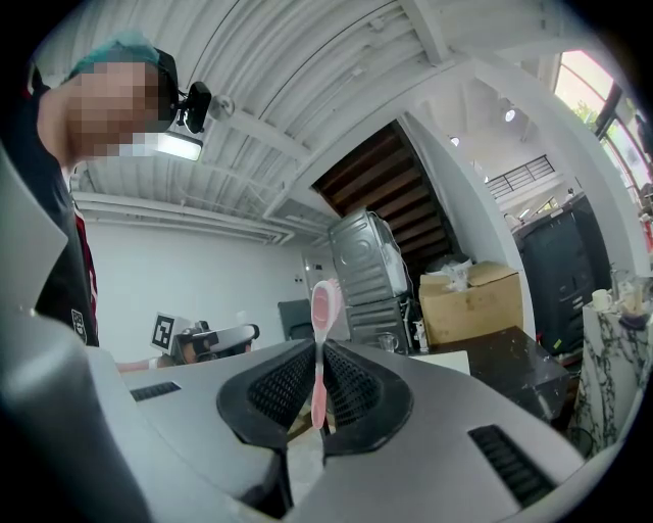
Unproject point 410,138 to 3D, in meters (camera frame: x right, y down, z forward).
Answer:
(0.947, -1.362, 1.330)

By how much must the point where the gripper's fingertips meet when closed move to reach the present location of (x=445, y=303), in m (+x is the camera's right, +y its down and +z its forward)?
(0.632, 0.174, 0.568)

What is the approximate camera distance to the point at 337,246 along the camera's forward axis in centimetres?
151.4

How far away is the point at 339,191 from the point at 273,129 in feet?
3.757

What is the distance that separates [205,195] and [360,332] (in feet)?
8.256

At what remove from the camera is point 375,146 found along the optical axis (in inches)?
57.45

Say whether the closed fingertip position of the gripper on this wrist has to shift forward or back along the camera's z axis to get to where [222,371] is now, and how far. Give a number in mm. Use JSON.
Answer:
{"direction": "back", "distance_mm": 48}

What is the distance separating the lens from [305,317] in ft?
8.242

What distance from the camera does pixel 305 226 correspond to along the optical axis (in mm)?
2563

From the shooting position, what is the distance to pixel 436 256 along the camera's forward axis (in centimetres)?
231.3

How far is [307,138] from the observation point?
1403 mm

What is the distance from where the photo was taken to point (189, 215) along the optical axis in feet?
5.267

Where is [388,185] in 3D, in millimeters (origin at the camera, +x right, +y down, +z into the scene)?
(809, -973, 1809)

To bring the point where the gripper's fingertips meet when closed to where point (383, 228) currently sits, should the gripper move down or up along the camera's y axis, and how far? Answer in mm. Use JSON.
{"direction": "up", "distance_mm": 373}

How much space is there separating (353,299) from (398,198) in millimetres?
1525

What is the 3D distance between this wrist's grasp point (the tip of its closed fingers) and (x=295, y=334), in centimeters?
244.9

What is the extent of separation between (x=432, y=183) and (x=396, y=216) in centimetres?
68.0

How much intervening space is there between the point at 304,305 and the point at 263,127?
250.0cm

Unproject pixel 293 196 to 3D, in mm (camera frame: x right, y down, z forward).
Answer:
(-428, -842, 1929)

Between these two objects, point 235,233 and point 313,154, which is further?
point 235,233

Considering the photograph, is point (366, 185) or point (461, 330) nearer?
point (461, 330)

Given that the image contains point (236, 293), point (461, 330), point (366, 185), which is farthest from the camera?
point (236, 293)

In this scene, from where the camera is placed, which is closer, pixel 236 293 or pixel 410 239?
pixel 236 293

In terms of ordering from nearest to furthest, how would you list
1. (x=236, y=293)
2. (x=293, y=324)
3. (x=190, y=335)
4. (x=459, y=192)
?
(x=190, y=335) < (x=459, y=192) < (x=236, y=293) < (x=293, y=324)

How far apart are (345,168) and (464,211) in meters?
1.395

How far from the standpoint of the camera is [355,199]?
2.080 meters

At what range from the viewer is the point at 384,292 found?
118.5 centimetres
